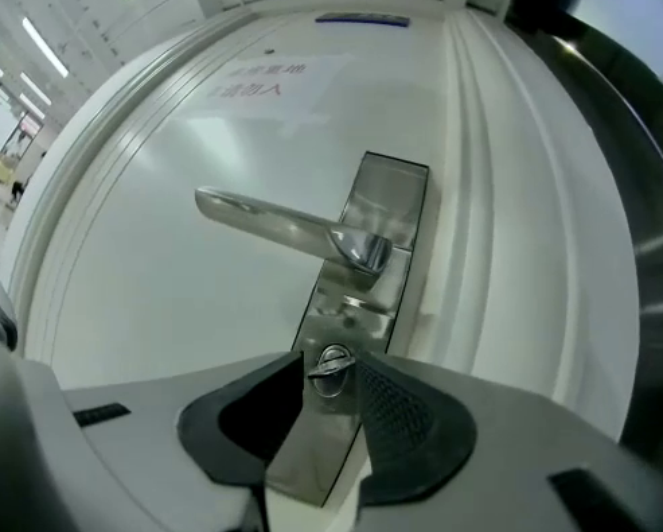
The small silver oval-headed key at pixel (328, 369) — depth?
Approx. 0.135 m
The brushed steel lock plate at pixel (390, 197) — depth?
Approx. 0.173 m
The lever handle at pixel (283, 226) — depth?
Approx. 0.106 m
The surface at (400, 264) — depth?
Approx. 0.152 m
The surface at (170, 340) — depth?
Approx. 0.161 m
